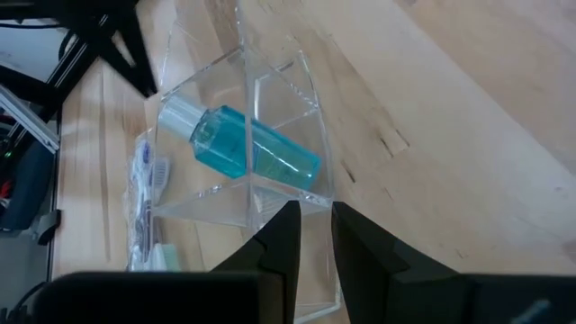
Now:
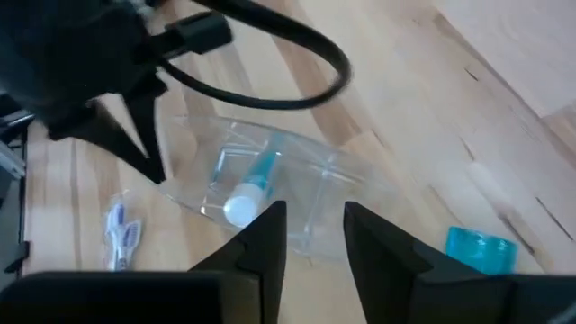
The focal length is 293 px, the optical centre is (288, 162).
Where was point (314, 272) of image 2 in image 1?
[396, 162]
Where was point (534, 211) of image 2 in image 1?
out of view
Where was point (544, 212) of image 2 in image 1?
out of view
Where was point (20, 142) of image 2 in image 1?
[55, 119]
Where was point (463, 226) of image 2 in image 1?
out of view
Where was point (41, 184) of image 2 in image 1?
[73, 152]
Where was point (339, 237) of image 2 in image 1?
[430, 108]
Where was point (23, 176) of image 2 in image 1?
[57, 150]
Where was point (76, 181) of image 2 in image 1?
[104, 139]
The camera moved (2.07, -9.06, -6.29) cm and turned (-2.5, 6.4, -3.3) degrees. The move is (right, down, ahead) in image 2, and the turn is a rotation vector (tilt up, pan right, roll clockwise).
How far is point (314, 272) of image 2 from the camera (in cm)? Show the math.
In image 1: (396, 162)
Lens distortion: small
Without the rotation = (396, 162) rotated by (2.5, -6.4, 3.3) degrees = (360, 155)
Parallax in y = 155 - 272 = -117 px
Pixels from centre = 155 - 162 = -7 px
Depth = (focal length * move down - pixels from centre * move ahead) / parallax = (293 * (-9.06) - (-7) * (-6.29)) / (-117) = (-2654.58 - 44.03) / (-117) = -2698.61 / (-117) = 23.1 cm
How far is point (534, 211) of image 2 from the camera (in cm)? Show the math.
In image 1: out of view, so can't triangulate
Depth ~ 17.6 cm
